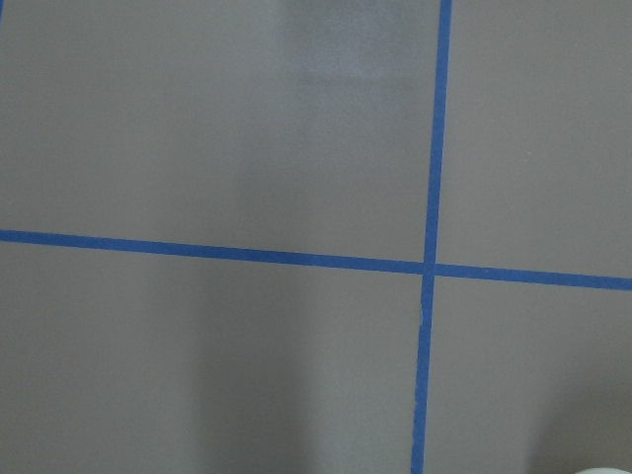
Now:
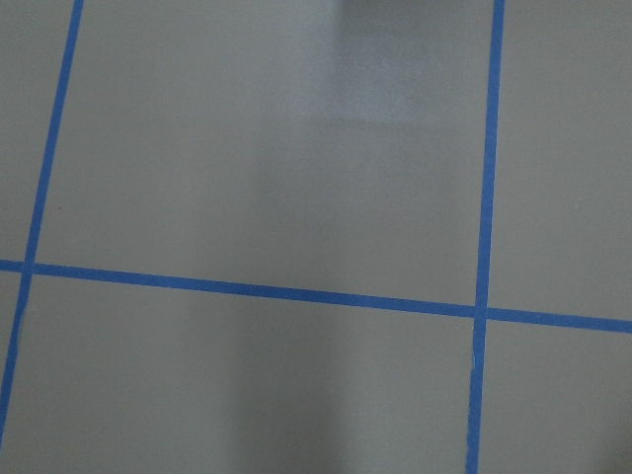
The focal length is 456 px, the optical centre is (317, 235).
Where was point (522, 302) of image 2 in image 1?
[470, 258]
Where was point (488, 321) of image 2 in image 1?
[436, 277]
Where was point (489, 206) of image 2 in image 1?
[438, 162]
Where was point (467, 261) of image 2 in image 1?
[416, 217]
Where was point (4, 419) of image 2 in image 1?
out of view
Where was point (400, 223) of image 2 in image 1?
[349, 180]
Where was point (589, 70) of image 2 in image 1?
[539, 22]
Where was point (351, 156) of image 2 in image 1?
[298, 111]
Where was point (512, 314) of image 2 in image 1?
[460, 270]
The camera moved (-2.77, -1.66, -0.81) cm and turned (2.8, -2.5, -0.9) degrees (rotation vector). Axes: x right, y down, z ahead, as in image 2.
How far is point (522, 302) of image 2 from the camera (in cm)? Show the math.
In image 1: (470, 258)
Lens distortion: small
Corrected for the turn = (470, 258) rotated by (-2.8, 2.5, 0.9) degrees = (493, 284)
Parallax in x = 493 − 522 = -29 px
Pixels from centre = 493 − 317 = 176 px
Depth = (focal length × move right − pixels from centre × move ahead) / parallax = (456 × (-2.77) − 176 × (-0.81)) / (-29) = (-1263.12 − (-142.56)) / (-29) = -1120.56 / (-29) = 38.6 cm
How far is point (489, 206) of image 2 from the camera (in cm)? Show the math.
In image 1: (438, 162)
Lens distortion: small
Corrected for the turn = (438, 162) rotated by (-2.8, 2.5, 0.9) degrees = (460, 186)
Parallax in x = 460 − 489 = -29 px
Pixels from centre = 460 − 317 = 143 px
Depth = (focal length × move right − pixels from centre × move ahead) / parallax = (456 × (-2.77) − 143 × (-0.81)) / (-29) = (-1263.12 − (-115.83)) / (-29) = -1147.29 / (-29) = 39.6 cm
